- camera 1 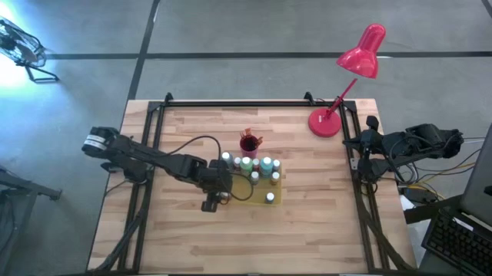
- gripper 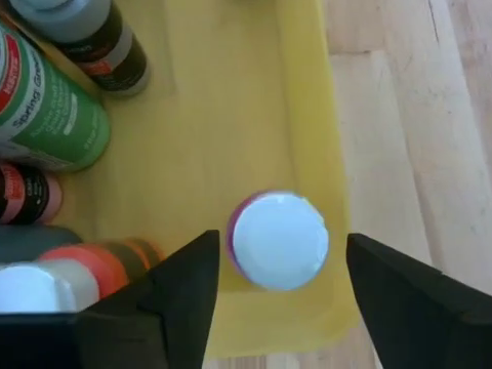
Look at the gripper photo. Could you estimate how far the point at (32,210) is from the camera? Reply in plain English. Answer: The point at (32,210) has a depth from the camera of 160 mm.
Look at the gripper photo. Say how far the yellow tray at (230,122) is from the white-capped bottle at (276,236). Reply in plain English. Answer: The 3D distance between the yellow tray at (230,122) and the white-capped bottle at (276,236) comes to 111 mm.
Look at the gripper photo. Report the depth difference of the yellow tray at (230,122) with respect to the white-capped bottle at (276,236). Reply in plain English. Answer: Depth-wise, the yellow tray at (230,122) exceeds the white-capped bottle at (276,236) by 96 mm.
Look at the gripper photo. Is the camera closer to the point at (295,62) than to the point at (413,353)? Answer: No
